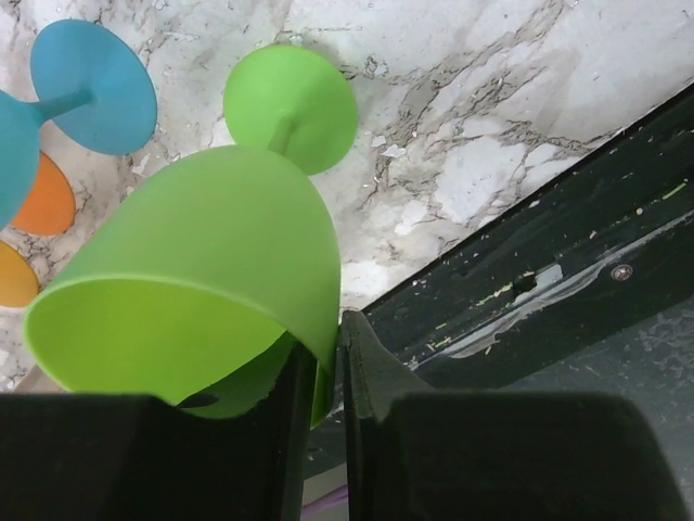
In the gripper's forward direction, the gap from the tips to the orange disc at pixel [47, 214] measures 13.9 centimetres.
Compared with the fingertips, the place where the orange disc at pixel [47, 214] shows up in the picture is higher.
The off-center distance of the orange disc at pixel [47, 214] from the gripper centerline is 20.7 centimetres left.
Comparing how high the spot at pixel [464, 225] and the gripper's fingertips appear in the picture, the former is higher.
